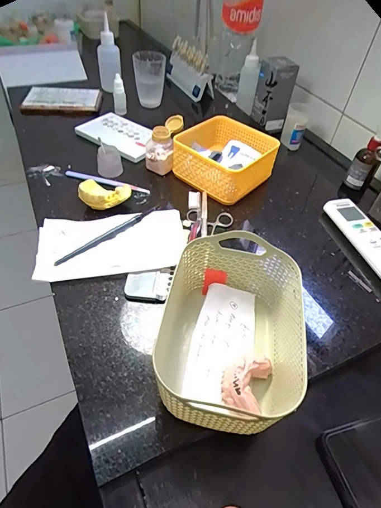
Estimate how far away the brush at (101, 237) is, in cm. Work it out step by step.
Edges: (54, 265), (158, 207)
Physical size across the view ≈ 16.1 cm
Size in the image = √((158 − 54)² + (265 − 207)²) = 119 px
Focal length ≈ 330 px
Distance = focal length × physical size ÷ size in the image = 330 × 16.1 ÷ 119 = 44.6 cm
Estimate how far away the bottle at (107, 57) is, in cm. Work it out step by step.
Edges: (104, 12), (112, 93)
Physical size across the view ≈ 17.5 cm
Size in the image = √((112 − 104)² + (93 − 12)²) = 81 px
Distance = focal length × physical size ÷ size in the image = 330 × 17.5 ÷ 81 = 71.3 cm
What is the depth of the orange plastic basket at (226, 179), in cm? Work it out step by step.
Edges: (173, 137), (267, 179)
Physical size across the view ≈ 16.9 cm
Size in the image = √((267 − 173)² + (179 − 137)²) = 103 px
Distance = focal length × physical size ÷ size in the image = 330 × 16.9 ÷ 103 = 54.1 cm
